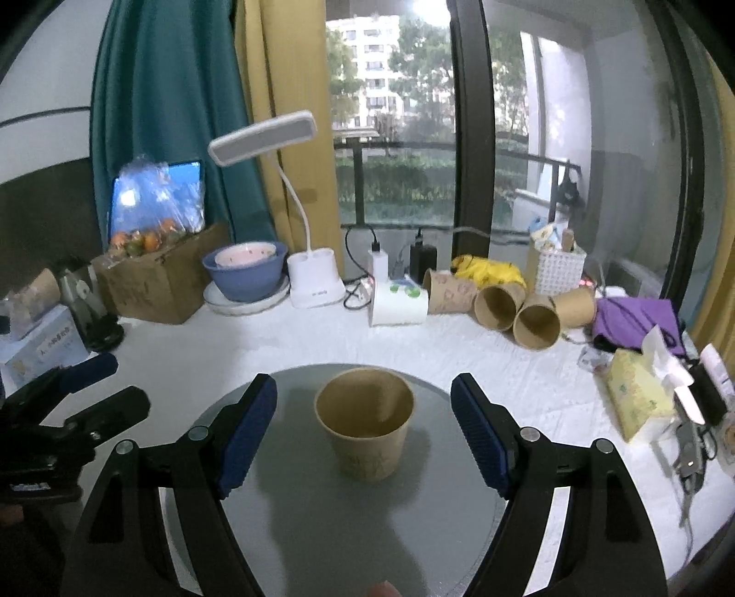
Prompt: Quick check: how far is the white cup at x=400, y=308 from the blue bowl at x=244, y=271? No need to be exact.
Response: approximately 26 cm

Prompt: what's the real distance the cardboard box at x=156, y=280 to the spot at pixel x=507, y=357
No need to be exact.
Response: approximately 56 cm

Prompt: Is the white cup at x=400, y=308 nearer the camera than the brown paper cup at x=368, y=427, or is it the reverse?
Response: the brown paper cup

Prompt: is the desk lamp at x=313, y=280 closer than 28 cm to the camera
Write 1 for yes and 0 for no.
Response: 0

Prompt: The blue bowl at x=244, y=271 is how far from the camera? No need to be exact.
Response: approximately 44 cm

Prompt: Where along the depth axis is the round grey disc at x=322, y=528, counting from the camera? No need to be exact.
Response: approximately 16 cm

